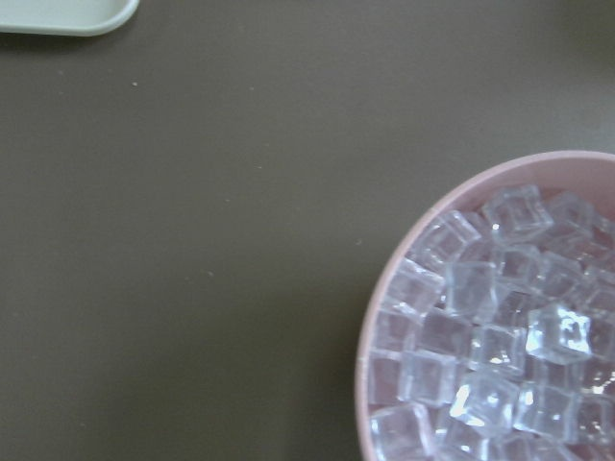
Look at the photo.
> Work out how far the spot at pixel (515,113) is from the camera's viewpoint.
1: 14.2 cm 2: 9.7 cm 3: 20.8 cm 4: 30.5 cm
4: 30.5 cm
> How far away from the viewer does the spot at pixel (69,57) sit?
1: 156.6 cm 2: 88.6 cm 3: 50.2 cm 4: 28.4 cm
4: 28.4 cm
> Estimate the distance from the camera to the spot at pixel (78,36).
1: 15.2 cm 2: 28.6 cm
2: 28.6 cm
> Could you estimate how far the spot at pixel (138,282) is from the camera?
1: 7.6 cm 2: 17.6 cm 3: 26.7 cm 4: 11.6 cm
3: 26.7 cm
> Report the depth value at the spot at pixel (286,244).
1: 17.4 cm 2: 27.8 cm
2: 27.8 cm
